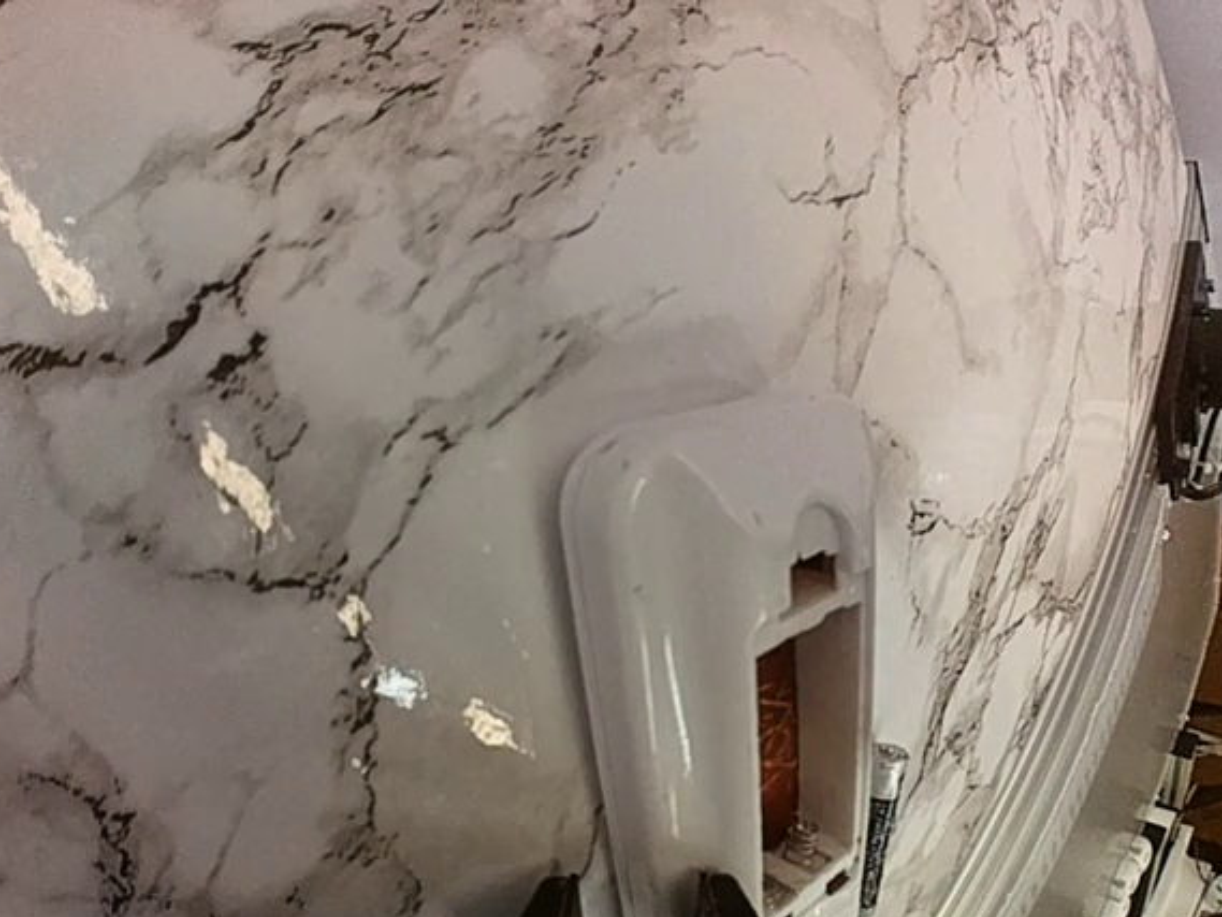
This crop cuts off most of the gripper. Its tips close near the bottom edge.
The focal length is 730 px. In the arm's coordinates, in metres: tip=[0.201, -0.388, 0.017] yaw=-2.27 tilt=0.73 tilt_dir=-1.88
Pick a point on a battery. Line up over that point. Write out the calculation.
Battery: at (888, 761)
Where the gripper would land: (639, 906)
Error right in the image ≈ 0.069 m
Error up in the image ≈ -0.003 m
Image right, in the arm's axes = (cos(yaw), sin(yaw)) = (cos(-2.27), sin(-2.27)) = (-0.644, -0.765)
Image up, in the arm's axes = (-sin(yaw), cos(yaw)) = (0.765, -0.644)
Move = error right * image right + error up * image up = 0.069 * (-0.644, -0.765) + (-0.003) * (0.765, -0.644) = (-0.047, -0.051) m
Goal = tip + move = (0.201, -0.388) + (-0.047, -0.051) = (0.154, -0.439) m
Distance to move = sqrt((-0.047)^2 + (-0.051)^2) = 0.069 m
Lined up already (within 0.02 m)? 0.069 >= 0.02, so no
